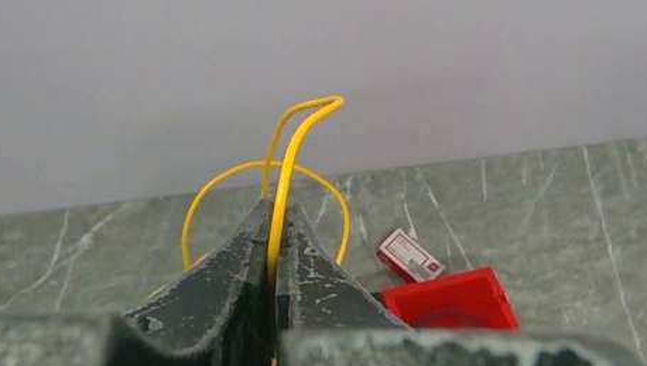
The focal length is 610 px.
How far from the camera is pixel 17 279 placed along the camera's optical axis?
2.077ft

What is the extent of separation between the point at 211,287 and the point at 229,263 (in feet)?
0.035

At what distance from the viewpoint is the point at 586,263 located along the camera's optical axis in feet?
2.398

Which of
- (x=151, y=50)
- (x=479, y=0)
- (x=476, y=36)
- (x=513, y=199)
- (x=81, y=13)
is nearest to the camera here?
(x=81, y=13)

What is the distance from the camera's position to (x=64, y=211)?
0.681 metres

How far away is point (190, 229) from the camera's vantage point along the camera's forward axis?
68.8 centimetres

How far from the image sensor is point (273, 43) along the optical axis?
0.552 m

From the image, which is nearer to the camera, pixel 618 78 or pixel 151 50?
pixel 151 50

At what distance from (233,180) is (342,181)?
0.132 metres

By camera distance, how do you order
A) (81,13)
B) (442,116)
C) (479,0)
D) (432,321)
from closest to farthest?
(81,13) < (479,0) < (432,321) < (442,116)

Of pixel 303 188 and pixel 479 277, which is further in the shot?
pixel 303 188

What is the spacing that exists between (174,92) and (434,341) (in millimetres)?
572

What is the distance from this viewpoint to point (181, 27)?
1.686ft

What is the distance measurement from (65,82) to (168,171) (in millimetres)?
172

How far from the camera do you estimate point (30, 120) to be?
56.7cm

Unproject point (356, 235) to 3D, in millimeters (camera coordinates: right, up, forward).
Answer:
(38, -59, 713)

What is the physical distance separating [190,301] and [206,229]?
618 mm

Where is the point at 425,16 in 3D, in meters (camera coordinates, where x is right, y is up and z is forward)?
(0.095, 0.156, 0.564)

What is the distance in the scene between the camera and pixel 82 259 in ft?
2.144

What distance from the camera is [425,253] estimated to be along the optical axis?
2.276ft

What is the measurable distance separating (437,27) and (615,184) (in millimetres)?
377

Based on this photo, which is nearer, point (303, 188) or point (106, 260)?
point (106, 260)

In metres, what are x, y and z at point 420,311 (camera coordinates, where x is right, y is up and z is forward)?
(0.098, -0.130, 0.635)
